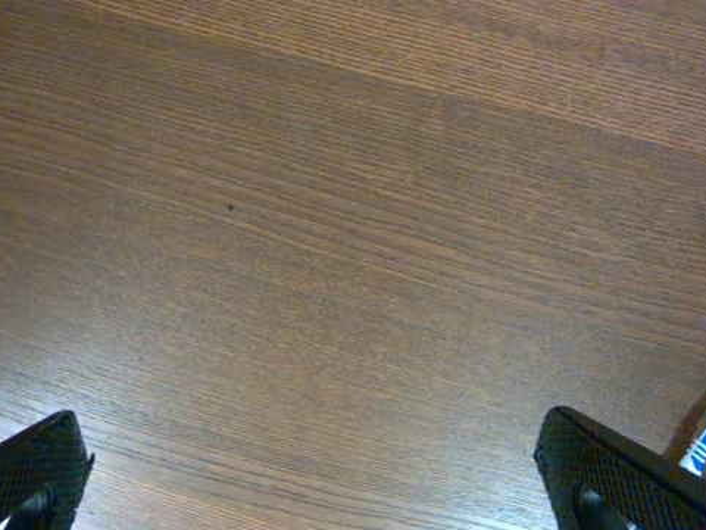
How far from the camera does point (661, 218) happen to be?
0.272 m

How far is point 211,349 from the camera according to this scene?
28.9 centimetres

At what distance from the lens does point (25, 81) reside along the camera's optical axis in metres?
0.278

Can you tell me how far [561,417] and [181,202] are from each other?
24.6 cm

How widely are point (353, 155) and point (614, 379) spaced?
196 millimetres

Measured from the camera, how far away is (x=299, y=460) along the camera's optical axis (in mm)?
294

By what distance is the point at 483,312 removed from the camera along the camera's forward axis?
281 millimetres

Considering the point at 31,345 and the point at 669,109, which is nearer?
the point at 669,109

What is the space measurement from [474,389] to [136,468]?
0.724ft

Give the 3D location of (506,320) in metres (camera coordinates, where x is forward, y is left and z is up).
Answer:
(0.281, -0.088, -0.032)

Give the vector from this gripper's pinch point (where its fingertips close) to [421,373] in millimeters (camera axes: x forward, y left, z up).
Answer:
(191, -48, -30)

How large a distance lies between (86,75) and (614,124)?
305 mm

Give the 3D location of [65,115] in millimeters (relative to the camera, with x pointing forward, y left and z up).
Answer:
(279, 176, 92)

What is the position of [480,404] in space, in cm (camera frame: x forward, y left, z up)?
(28.6, -7.4, -8.2)

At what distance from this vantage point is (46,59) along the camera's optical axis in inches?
10.86

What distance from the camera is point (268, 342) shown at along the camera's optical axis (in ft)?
0.943

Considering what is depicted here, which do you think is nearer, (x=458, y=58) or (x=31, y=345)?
(x=458, y=58)

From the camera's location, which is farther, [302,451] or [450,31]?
[302,451]

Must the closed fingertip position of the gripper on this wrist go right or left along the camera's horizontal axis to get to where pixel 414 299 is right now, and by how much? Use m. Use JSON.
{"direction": "right", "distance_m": 0.043}

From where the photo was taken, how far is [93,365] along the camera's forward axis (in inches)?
11.56

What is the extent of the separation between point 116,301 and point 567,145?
280mm

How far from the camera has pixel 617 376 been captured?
0.923 feet

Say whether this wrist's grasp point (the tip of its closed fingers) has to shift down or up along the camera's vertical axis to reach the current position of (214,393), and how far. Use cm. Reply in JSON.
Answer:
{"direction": "down", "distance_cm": 4.6}

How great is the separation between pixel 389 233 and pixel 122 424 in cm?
20.9

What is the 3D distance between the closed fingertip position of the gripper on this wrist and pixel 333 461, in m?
0.217
